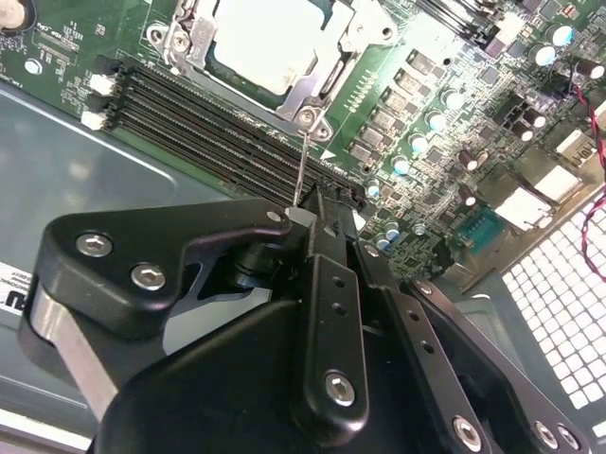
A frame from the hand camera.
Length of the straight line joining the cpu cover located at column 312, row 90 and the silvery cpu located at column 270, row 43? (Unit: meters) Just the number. 0.03
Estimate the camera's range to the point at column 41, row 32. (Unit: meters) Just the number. 0.18
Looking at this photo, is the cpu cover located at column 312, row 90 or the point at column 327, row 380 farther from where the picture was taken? cpu cover located at column 312, row 90
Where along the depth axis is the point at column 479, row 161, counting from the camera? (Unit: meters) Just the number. 0.20
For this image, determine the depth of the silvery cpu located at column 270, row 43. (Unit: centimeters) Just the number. 17
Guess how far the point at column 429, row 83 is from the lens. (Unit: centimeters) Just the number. 18
